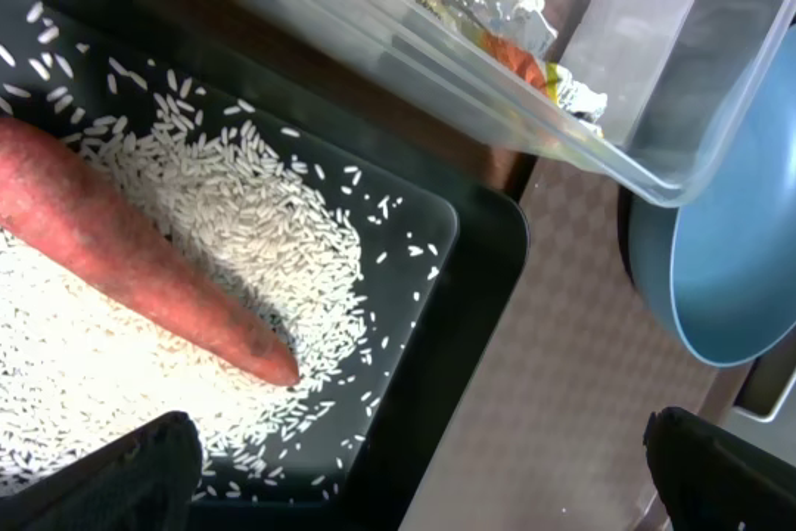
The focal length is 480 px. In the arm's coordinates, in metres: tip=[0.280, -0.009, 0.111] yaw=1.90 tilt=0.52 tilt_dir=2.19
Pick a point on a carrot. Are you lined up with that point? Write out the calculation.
Carrot: pixel (27, 182)
Spot straight below the gripper: (276, 270)
Error right in the image ≈ -0.068 m
Error up in the image ≈ 0.042 m
Image right, in the arm's axes = (cos(yaw), sin(yaw)) = (cos(1.90), sin(1.90)) = (-0.323, 0.946)
Image up, in the arm's axes = (-sin(yaw), cos(yaw)) = (-0.946, -0.323)
Move = error right × image right + error up × image up = -0.068 × (-0.323, 0.946) + 0.042 × (-0.946, -0.323) = (-0.018, -0.078) m
Goal = tip + move = (0.280, -0.009) + (-0.018, -0.078) = (0.262, -0.087) m
Length of the move = √((-0.018)² + (-0.078)²) = 0.080 m
Lined up (within 0.02 m)? 0.080 ≥ 0.02, so no
